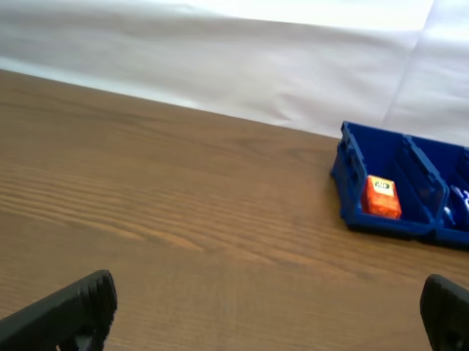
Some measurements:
With the gripper as reference, the orange box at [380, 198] sits to the right.
The gripper's remaining advance to be level with the orange box is 26.6 cm.
